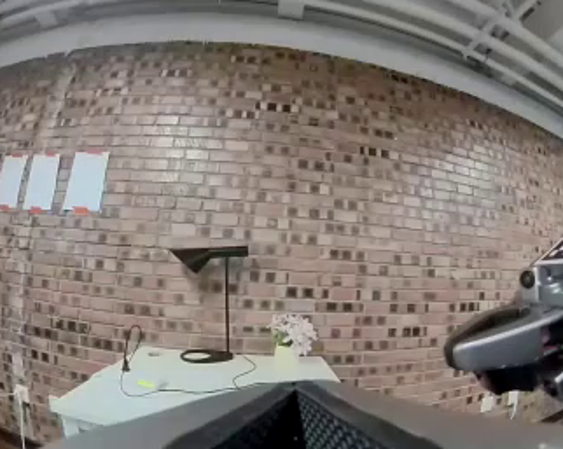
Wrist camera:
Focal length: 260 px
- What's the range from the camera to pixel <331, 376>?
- Roughly 32.9 inches
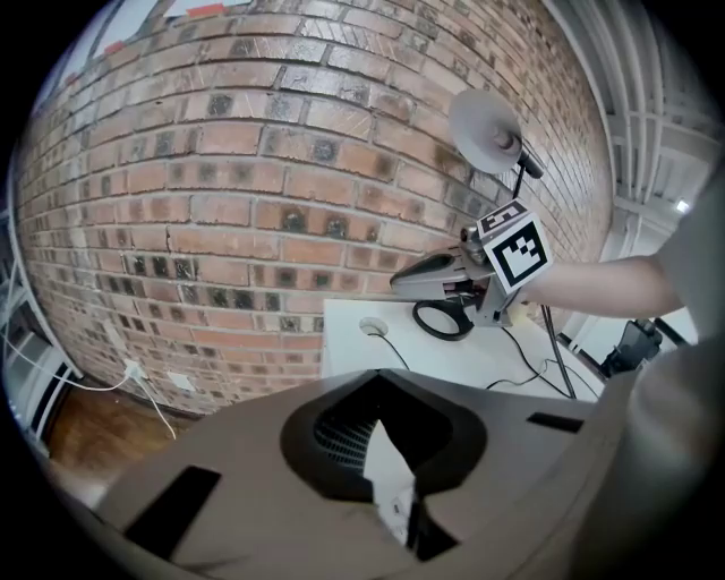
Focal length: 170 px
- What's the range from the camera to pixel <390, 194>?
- Roughly 12.1 inches
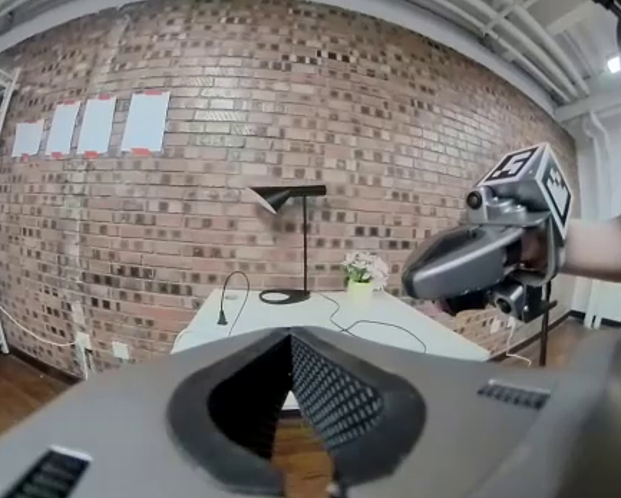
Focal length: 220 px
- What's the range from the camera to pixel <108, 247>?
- Roughly 29.6 inches
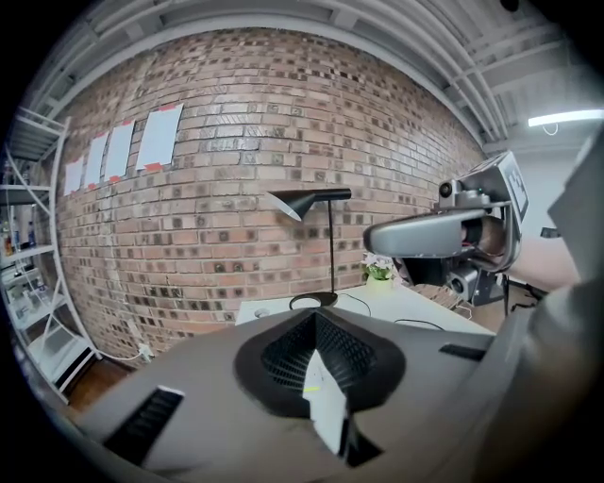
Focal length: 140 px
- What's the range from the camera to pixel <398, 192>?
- Roughly 28.0 inches
